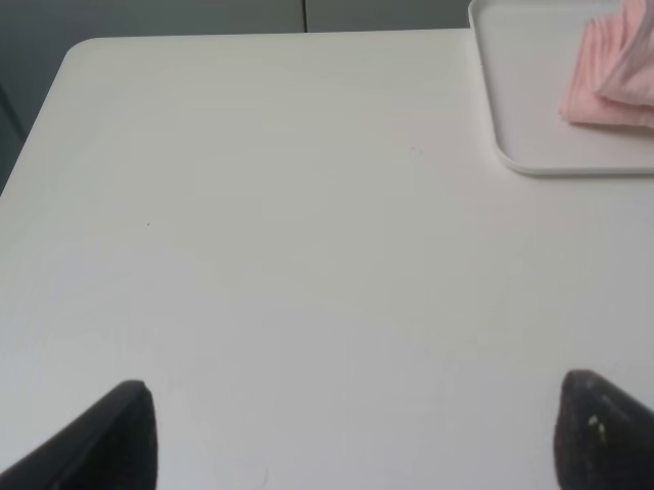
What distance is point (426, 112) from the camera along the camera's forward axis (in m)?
0.570

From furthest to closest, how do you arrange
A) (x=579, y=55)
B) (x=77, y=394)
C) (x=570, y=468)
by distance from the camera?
(x=579, y=55), (x=77, y=394), (x=570, y=468)

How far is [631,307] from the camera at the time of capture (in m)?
0.433

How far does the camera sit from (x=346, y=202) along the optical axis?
1.647ft

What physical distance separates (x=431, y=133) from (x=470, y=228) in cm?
11.2

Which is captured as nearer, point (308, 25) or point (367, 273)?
point (367, 273)

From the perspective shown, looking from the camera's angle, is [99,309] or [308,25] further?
[308,25]

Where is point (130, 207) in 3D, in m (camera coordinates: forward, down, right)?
(0.500, -0.028, -0.157)

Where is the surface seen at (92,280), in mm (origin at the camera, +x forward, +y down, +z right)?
(456, 28, -170)

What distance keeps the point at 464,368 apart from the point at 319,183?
196mm

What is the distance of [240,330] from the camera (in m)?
0.427

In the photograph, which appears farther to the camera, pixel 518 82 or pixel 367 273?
pixel 518 82

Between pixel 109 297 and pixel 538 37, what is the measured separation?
0.485 m

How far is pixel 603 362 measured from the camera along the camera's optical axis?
1.336 feet

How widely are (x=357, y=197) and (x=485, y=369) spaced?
17.4 centimetres

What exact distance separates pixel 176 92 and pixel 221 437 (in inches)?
13.58

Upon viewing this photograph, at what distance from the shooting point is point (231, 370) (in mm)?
409

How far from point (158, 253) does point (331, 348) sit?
0.154 metres

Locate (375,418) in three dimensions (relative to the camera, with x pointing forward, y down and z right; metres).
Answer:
(0.387, 0.109, 0.031)

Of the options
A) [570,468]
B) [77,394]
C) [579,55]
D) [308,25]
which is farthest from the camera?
[308,25]

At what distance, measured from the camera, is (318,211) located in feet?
1.627

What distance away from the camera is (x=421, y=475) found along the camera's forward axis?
365 mm

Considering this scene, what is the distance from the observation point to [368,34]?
64.8 centimetres
